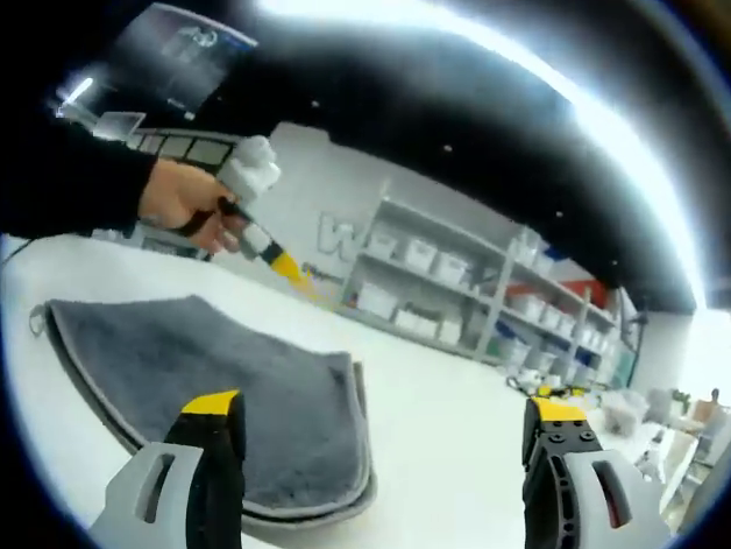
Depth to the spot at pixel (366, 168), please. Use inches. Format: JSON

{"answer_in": 115.3}

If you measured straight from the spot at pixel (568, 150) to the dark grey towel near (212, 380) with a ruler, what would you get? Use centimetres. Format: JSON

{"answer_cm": 285.0}

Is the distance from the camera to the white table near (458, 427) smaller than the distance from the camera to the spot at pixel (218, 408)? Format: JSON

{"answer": false}

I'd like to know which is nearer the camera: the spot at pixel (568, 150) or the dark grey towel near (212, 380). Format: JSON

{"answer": "dark grey towel near (212, 380)"}

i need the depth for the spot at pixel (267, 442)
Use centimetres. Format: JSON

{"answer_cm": 15.0}

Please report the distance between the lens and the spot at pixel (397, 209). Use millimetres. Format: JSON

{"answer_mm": 2397}

